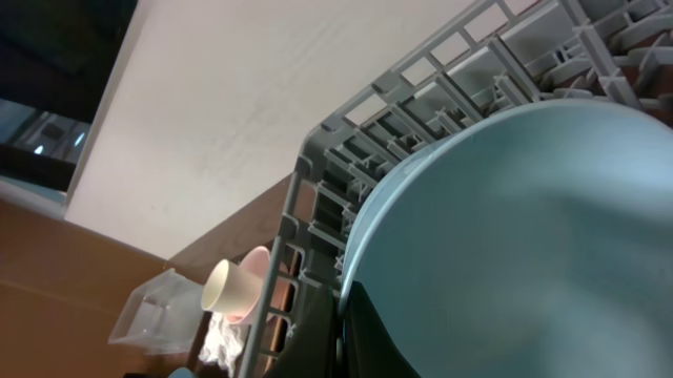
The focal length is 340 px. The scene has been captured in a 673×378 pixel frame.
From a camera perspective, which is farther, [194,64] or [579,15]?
[194,64]

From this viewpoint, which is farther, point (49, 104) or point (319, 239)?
point (49, 104)

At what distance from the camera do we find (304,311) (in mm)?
365

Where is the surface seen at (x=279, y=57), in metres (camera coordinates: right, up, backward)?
(-0.081, 0.195, -0.510)

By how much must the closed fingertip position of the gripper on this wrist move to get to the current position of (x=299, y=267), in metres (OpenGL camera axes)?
(-0.040, -0.058, -0.302)

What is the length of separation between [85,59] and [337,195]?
57.6 centimetres

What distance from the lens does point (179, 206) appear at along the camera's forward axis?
3.025ft

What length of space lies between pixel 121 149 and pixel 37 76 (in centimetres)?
21.1

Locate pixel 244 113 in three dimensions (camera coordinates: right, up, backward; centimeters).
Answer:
(-16.0, 13.3, -61.3)

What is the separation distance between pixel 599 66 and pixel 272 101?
45.7cm

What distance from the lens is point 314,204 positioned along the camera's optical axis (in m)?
0.44

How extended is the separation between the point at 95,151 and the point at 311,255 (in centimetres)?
67.2

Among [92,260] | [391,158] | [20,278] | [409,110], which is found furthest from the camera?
[92,260]

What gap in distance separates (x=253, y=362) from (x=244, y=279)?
7.50 inches

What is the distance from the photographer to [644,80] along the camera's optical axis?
24.6 centimetres

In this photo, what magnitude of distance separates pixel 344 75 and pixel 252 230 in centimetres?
39.3

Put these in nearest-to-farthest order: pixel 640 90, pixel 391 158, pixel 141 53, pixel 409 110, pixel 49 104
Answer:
pixel 640 90
pixel 409 110
pixel 391 158
pixel 141 53
pixel 49 104

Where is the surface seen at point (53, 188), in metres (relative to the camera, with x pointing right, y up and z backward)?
(-0.879, -0.003, -1.059)

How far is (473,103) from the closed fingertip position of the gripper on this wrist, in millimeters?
307

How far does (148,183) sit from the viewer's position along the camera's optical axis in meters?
0.85

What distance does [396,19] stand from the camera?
437mm

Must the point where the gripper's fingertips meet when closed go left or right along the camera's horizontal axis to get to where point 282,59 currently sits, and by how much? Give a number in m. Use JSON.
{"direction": "left", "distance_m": 0.077}

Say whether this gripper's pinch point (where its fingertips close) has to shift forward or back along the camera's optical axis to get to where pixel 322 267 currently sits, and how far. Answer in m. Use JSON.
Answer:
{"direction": "forward", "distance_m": 0.306}

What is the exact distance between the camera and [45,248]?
104.9cm

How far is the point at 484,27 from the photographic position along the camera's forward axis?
12.94 inches

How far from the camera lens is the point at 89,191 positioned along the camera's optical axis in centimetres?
94.0

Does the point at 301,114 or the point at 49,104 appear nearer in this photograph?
the point at 301,114
